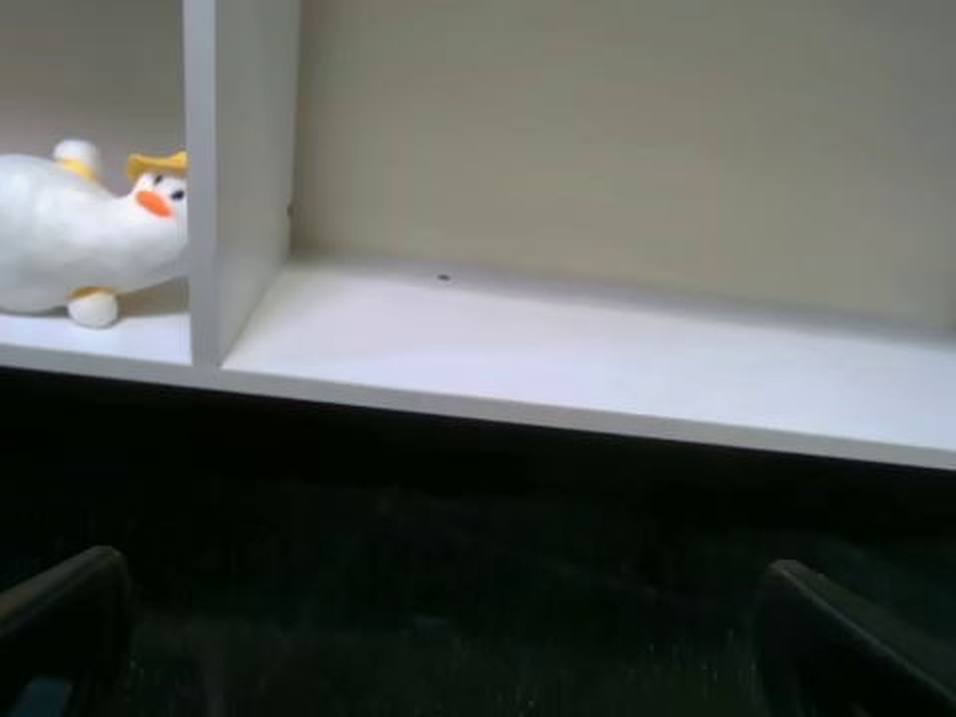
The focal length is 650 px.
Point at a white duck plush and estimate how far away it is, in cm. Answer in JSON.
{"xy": [58, 245], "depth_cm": 29.5}
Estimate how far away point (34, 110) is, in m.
0.409
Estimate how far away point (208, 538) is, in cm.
32.6
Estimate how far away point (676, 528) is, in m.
0.377
